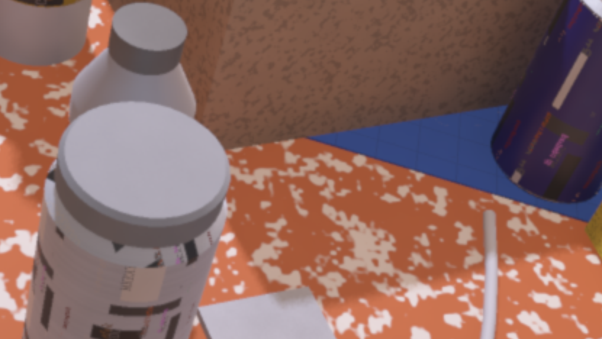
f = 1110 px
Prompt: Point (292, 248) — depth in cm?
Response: ~54.7 cm

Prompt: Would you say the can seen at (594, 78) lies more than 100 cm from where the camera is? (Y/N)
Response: N

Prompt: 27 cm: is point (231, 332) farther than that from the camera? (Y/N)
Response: Y

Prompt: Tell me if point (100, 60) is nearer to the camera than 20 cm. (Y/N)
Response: N

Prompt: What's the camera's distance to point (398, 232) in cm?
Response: ~57.4 cm

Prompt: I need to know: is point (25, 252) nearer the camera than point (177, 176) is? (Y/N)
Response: N

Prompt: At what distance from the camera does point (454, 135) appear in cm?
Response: ~64.0 cm

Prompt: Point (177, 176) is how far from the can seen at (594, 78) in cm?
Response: ~26.4 cm

